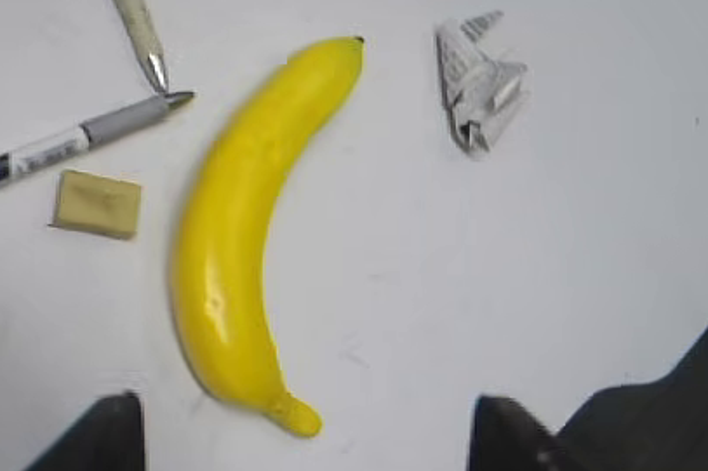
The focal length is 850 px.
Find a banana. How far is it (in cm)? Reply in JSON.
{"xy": [214, 271], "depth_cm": 33.4}
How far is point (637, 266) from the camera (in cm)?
47.0
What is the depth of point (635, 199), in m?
0.48
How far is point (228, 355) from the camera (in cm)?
32.9
